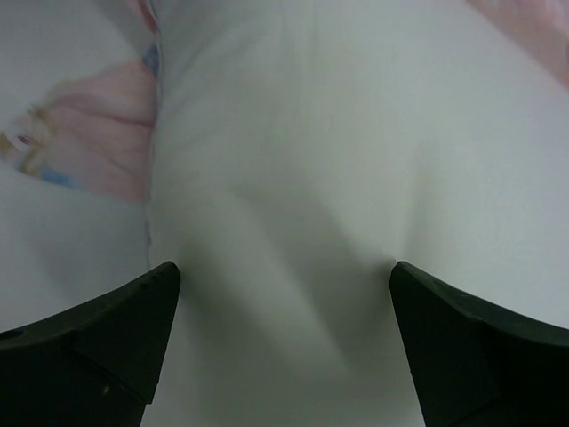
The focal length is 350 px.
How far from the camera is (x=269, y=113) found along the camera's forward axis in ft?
0.510

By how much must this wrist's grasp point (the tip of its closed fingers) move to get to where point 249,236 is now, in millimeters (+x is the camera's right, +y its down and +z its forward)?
(-15, -15, 0)

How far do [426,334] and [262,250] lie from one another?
71mm

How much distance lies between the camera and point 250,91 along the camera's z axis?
0.515 ft

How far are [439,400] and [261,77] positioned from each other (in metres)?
0.141

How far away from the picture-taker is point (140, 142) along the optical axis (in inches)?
11.05

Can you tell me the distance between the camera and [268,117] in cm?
15.5

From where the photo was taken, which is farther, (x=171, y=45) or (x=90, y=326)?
(x=171, y=45)

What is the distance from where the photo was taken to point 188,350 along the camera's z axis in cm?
16.0

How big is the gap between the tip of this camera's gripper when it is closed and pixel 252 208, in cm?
3.0

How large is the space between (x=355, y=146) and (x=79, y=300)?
0.763 ft

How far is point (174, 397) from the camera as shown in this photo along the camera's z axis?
6.51 inches

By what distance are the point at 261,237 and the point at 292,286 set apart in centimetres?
2.5

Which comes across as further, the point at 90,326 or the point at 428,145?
the point at 428,145

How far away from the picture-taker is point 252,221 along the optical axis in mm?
150

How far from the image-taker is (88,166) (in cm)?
27.2

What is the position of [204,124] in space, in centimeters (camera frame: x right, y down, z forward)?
(-3.8, -4.1, 15.7)

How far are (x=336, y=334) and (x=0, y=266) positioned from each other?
249 mm

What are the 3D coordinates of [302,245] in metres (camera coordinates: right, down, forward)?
(0.006, 0.013, 0.151)

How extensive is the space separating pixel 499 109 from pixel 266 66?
0.436 ft

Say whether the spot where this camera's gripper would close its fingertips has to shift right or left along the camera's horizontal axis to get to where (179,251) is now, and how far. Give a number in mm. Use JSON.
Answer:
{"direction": "left", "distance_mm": 46}

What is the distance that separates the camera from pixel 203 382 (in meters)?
0.160

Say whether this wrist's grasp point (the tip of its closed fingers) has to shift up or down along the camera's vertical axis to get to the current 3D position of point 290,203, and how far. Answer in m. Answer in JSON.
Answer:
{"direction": "up", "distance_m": 0.029}

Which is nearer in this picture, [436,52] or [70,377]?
[70,377]

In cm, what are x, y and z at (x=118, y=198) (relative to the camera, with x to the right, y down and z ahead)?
(-13.5, -1.3, 27.5)
